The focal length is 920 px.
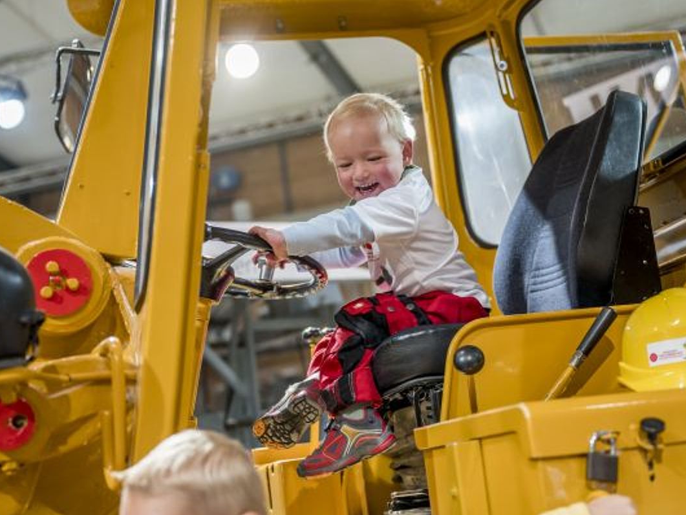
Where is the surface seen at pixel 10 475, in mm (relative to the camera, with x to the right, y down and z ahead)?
(-591, 388, 1642)

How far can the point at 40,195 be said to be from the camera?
9.69m

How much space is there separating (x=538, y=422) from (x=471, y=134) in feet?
6.03

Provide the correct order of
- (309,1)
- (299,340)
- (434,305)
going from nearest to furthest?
(434,305), (309,1), (299,340)

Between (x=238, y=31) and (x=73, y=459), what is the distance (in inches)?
63.9

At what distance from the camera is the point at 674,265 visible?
223cm

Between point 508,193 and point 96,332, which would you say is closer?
point 96,332

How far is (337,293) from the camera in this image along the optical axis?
9478mm

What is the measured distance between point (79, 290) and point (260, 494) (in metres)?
0.78

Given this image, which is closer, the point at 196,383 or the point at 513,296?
the point at 196,383

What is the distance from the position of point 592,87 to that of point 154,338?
1960mm

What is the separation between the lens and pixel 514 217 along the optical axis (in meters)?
2.54

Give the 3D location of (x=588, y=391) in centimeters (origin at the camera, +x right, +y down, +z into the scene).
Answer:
(51, 28, 191)

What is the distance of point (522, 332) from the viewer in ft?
6.13

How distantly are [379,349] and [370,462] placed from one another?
2.22 ft

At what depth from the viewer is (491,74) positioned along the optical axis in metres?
3.15

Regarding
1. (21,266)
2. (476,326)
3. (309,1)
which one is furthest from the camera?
(309,1)

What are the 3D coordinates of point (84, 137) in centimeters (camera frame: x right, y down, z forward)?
(-63, -29, 224)

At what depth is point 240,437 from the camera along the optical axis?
9270 millimetres

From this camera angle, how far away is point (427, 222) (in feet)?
7.75

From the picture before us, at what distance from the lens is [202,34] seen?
5.65 ft

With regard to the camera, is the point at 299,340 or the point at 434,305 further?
the point at 299,340

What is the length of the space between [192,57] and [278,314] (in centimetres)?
856
